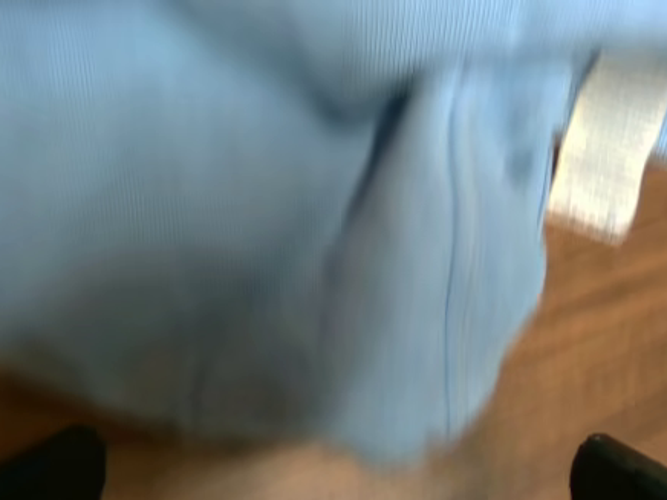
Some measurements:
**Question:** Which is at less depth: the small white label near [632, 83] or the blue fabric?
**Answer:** The blue fabric.

